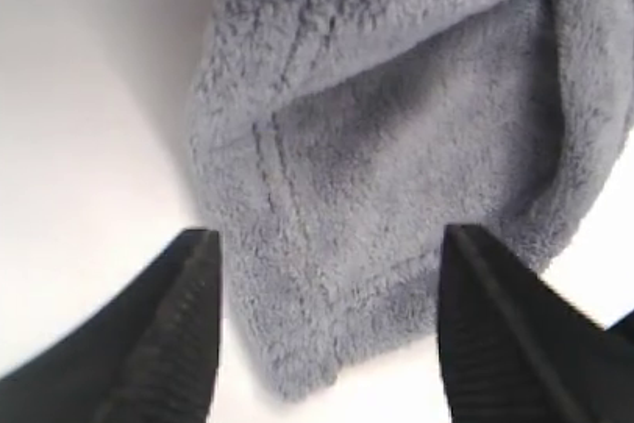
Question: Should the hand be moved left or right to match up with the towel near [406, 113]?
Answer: Right.

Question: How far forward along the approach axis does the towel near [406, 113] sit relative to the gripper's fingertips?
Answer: Roughly 8.4 cm.

